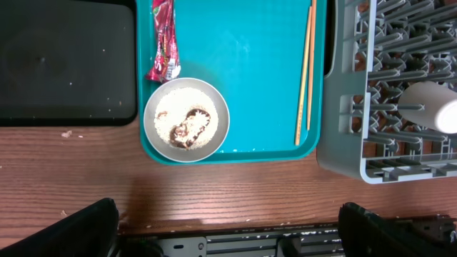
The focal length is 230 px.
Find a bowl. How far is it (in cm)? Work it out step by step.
Location: (181, 155)
Edge pixels: (143, 120), (229, 120)
Size in pixels = 229 - 143 = 86 px
Actual size: about 12.4 cm
Depth = focal length * actual size / size in pixels = 230 * 12.4 / 86 = 33.2 cm
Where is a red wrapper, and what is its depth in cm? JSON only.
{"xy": [166, 70], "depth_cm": 31.9}
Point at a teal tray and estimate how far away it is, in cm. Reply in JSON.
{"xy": [240, 36], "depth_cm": 37.8}
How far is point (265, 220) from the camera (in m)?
0.422
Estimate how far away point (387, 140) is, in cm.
35.9
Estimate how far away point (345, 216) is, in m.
0.090
